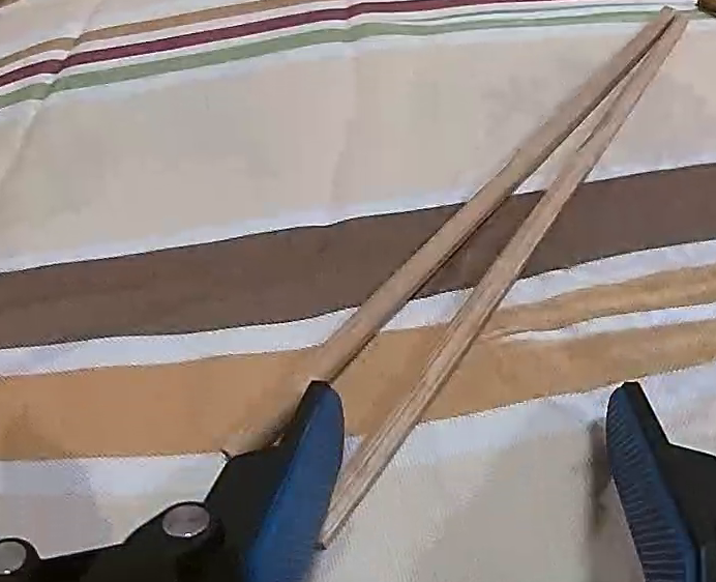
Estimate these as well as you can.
By my estimate, pixel (x=295, y=5) is 0.258 m from the camera.
By my estimate, pixel (x=688, y=87) is 0.198 m from the camera.
Out of pixel (x=222, y=286) and pixel (x=121, y=518), the one further from the camera is pixel (x=222, y=286).
